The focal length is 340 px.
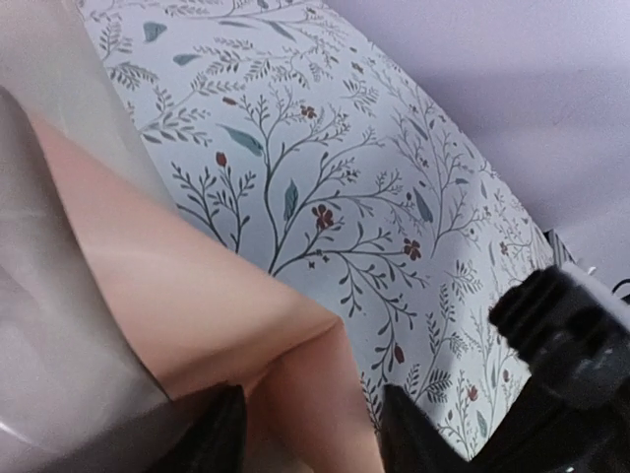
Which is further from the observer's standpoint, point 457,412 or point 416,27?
point 416,27

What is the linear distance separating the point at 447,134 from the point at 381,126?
0.132 meters

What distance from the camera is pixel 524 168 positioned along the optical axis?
43.2 centimetres

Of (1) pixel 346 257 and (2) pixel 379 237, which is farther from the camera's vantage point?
(2) pixel 379 237

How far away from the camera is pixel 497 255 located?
1.006 feet

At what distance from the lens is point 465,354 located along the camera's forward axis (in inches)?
8.48

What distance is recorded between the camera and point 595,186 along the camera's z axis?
0.394 m

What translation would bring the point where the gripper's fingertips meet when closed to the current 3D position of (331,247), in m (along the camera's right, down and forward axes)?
(0.011, -0.043, 0.099)

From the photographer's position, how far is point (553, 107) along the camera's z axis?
0.360 meters

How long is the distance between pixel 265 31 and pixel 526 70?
0.339 metres

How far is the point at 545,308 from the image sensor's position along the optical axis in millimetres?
67

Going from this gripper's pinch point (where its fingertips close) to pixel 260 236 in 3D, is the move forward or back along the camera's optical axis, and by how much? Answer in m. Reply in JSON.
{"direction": "forward", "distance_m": 0.078}

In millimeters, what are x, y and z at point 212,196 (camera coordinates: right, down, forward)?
(-51, -18, 166)

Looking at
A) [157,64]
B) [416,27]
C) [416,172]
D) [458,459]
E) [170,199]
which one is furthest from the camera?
[416,27]

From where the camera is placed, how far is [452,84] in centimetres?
40.5

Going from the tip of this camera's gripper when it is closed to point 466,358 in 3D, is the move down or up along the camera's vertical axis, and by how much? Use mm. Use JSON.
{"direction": "down", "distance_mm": 40}

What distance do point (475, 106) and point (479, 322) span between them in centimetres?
31.4

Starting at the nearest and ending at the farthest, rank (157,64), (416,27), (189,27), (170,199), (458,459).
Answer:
1. (458,459)
2. (170,199)
3. (157,64)
4. (189,27)
5. (416,27)

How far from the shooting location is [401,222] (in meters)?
0.239

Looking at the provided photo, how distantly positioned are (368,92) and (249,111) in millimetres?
152

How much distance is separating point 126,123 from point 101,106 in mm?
17

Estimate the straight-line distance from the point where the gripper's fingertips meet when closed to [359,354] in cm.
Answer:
8.2

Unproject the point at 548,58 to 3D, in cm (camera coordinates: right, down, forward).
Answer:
(31.0, -22.7, 32.3)

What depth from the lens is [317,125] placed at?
238 millimetres

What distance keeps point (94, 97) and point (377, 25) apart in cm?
39.1

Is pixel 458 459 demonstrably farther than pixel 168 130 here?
No

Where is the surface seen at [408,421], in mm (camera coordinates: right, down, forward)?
(23, 45, 70)
